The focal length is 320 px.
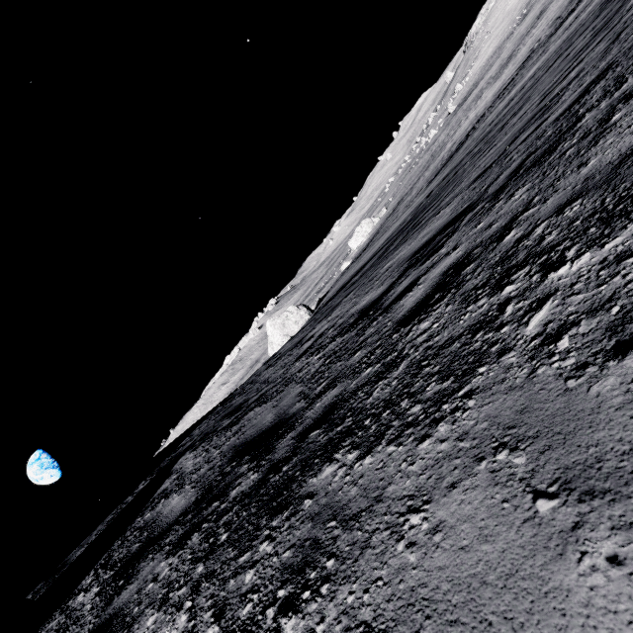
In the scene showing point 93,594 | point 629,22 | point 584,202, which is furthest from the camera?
point 629,22

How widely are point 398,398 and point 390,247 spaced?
10.6 m

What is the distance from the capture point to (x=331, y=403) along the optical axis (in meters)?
2.74

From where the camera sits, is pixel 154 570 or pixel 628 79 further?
pixel 628 79

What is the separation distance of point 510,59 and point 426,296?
51149 millimetres

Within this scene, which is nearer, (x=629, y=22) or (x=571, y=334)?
(x=571, y=334)

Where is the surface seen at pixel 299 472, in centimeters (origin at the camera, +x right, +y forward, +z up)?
(-11, 203, -100)

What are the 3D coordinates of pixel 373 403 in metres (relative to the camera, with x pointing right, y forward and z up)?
(0.37, 2.04, -0.56)

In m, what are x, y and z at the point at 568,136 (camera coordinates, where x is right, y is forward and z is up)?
(2.55, 3.21, 1.82)

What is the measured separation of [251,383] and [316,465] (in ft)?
28.8

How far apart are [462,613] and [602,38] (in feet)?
35.5

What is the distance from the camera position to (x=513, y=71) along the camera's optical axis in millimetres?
29594

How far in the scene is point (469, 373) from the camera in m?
1.46

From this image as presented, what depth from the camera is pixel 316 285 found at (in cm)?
7888

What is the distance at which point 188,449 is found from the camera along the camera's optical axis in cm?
727

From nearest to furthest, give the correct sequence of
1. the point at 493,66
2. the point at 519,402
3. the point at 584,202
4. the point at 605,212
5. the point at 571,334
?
the point at 519,402, the point at 571,334, the point at 605,212, the point at 584,202, the point at 493,66

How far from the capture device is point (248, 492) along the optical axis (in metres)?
2.48

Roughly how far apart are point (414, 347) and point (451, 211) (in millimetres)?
4638

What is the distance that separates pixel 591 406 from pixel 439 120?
95957 millimetres

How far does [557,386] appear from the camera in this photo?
3.28 ft

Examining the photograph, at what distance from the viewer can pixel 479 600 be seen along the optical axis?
2.30ft

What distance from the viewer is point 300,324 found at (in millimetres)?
29594

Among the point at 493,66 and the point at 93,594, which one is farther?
the point at 493,66
